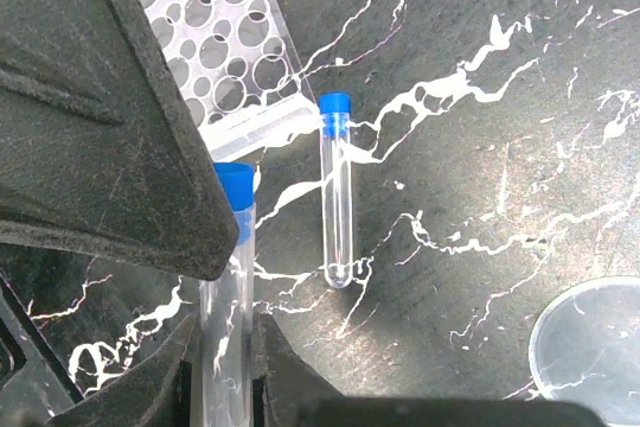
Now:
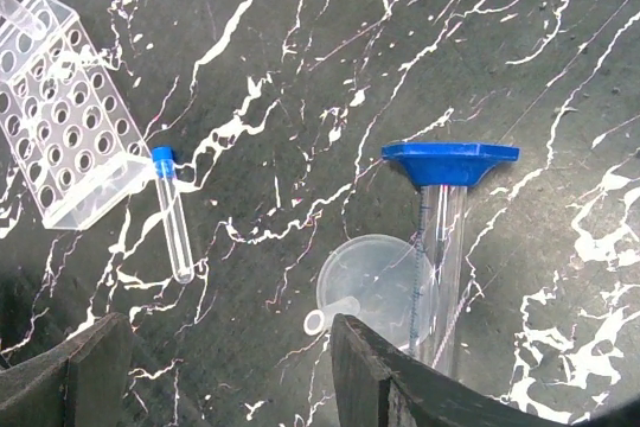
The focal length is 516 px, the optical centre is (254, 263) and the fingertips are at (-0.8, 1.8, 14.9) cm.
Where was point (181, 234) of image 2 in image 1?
[344, 219]
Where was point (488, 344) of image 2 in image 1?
out of view
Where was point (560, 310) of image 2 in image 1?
out of view
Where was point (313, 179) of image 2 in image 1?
[564, 185]
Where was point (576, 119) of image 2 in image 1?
out of view
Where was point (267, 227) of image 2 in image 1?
[475, 235]
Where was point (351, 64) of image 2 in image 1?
out of view
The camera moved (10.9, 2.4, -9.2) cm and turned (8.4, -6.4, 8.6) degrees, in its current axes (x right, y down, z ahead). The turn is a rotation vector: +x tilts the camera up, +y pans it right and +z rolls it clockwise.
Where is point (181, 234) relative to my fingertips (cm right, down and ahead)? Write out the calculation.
Match in image 1: (344, 219)
Lens distortion: small
With the camera's turn undone = (344, 219) rotated by (-8.4, 6.4, -8.6) degrees = (402, 277)
Shift in x = 402 - 181 = 221 px
Pixels from centre = 402 - 254 = 148 px
Depth = (focal length * move right - pixels from centre * move ahead) / shift = (516 * 10.9 - 148 * (-9.2)) / 221 = (5624.4 - (-1361.6)) / 221 = 6986 / 221 = 31.6 cm
Right of the camera = (x - centre x) * depth / focal length = (181 - 254) * 31.6 / 516 = -4.5 cm
Down from the camera = (y - centre y) * depth / focal length = (234 - 263) * 31.6 / 516 = -1.8 cm
Offset = (right, down, depth) - fingertips = (-4.5, -1.8, 31.6) - (-0.8, 1.8, 14.9) = (-3.7, -3.6, 16.7) cm
Between the fingers? no
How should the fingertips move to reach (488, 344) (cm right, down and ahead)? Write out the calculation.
Match in image 1: out of view, so can't triangulate
Estimated depth ~ 24.9 cm
Right of the camera = (x - centre x) * depth / focal length = (488 - 254) * 24.9 / 516 = 11.3 cm
Down from the camera = (y - centre y) * depth / focal length = (344 - 263) * 24.9 / 516 = 3.9 cm
Offset = (right, down, depth) - fingertips = (11.3, 3.9, 24.9) - (-0.8, 1.8, 14.9) = (12.1, 2.1, 10.0) cm
Between the fingers? no
